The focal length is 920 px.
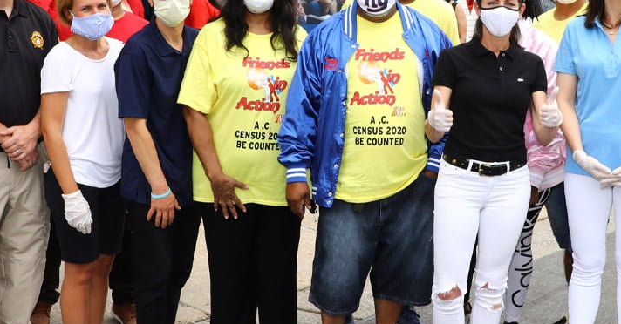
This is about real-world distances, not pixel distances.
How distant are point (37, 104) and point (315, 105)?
1273mm

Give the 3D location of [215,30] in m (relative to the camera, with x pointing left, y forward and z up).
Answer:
(0.44, 4.27, 0.61)

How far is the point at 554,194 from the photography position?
479cm

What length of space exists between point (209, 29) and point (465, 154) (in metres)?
1.31

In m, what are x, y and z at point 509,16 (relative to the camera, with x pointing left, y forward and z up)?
(-0.87, 3.99, 0.63)

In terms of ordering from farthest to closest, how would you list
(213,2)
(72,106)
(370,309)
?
(213,2)
(370,309)
(72,106)

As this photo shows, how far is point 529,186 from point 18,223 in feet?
7.74

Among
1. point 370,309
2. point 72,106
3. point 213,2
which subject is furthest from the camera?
point 213,2

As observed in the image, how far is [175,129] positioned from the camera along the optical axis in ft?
14.0

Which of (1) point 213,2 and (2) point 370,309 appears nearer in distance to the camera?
(2) point 370,309

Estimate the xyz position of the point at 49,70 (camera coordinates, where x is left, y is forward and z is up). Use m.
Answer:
(1.16, 4.05, 0.40)

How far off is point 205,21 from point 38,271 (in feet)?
10.1

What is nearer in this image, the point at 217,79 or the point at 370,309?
the point at 217,79

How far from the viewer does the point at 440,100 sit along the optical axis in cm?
398

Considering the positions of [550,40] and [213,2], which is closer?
[550,40]

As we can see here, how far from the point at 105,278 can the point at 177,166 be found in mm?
643

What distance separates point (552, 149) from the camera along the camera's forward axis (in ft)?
15.1

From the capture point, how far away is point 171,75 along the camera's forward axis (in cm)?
424

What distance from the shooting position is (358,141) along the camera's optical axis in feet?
13.8

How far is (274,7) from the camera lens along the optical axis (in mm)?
4346

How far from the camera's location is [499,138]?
4.03 m

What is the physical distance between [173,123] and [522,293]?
6.87ft

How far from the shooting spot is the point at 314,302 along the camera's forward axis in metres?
4.41
